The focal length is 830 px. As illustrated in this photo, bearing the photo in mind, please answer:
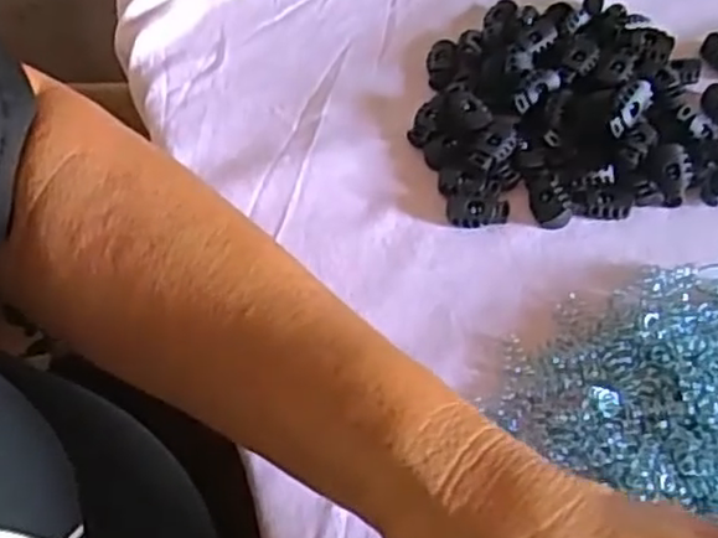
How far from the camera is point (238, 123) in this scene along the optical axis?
1.406 feet

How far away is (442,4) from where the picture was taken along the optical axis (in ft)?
1.51

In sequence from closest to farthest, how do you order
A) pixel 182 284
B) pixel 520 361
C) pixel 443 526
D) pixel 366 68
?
pixel 443 526
pixel 182 284
pixel 520 361
pixel 366 68

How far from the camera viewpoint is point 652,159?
0.38 m

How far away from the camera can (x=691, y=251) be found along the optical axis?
365 mm

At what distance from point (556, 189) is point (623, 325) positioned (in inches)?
3.02

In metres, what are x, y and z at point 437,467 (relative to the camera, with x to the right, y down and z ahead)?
(0.020, 0.050, 0.208)

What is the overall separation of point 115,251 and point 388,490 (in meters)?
0.12

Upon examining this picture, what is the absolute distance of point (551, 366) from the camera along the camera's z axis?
0.33m

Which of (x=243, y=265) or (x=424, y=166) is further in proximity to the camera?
(x=424, y=166)

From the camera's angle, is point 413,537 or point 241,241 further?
point 241,241

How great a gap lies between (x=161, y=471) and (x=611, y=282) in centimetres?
20.2

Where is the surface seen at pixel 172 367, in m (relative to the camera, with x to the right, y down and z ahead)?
(-0.062, 0.033, 0.278)

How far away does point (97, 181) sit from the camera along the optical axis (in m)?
0.28

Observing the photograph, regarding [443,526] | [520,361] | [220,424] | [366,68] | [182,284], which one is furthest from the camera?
[366,68]

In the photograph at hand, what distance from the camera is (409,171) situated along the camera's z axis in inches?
15.68

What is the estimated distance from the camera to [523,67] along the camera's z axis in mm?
407

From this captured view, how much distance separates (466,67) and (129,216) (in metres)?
0.21

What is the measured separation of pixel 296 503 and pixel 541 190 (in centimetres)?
17.8

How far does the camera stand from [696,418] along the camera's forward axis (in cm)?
30.6

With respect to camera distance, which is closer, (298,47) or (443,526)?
(443,526)

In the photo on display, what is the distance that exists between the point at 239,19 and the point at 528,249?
215 millimetres

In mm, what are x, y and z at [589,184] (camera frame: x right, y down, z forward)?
(105, -39, 378)
